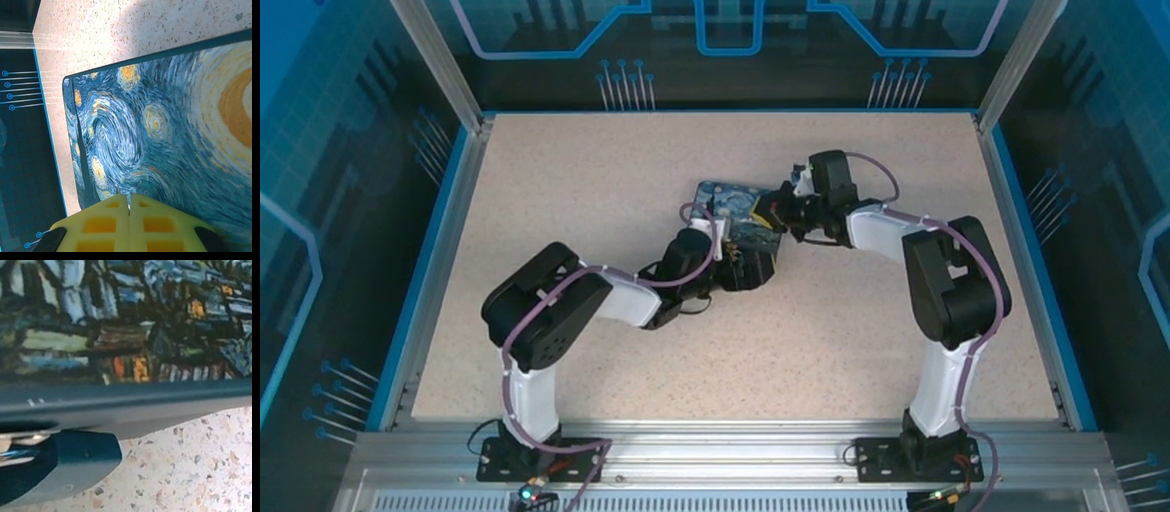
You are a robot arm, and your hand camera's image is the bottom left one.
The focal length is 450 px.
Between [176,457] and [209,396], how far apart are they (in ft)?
0.31

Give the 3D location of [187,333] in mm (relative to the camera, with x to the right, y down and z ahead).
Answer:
(9, -8, 67)

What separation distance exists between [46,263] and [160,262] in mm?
19

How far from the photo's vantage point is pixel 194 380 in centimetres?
6.5

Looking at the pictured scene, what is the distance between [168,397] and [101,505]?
3.31 inches

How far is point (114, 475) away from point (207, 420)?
4.8 centimetres

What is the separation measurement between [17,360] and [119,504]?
9.8cm

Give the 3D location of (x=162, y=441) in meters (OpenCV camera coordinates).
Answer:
(0.013, 0.019, 0.157)

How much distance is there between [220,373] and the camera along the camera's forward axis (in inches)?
2.70

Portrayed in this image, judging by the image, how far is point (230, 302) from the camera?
7.5 centimetres

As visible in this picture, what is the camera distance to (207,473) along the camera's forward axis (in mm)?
165

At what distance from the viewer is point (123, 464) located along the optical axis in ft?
0.48

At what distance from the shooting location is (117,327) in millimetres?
61

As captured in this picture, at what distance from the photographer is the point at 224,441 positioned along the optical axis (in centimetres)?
17.5

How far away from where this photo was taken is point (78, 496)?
135 mm

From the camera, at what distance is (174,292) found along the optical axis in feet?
0.22

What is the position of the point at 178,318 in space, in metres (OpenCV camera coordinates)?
(0.008, -0.010, 0.067)
